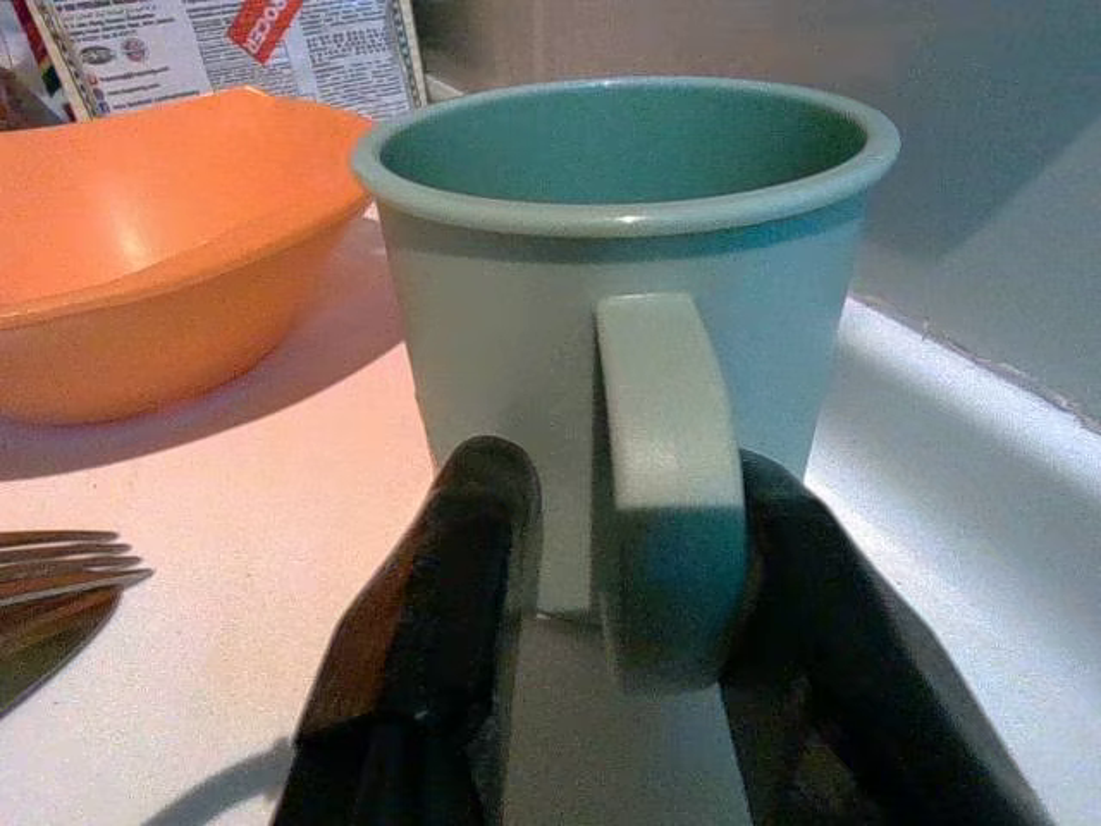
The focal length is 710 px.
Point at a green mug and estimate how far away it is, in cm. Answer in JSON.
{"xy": [621, 253], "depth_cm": 8.3}
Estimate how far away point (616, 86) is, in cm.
14.5
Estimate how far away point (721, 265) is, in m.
0.09
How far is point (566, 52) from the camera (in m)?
0.26
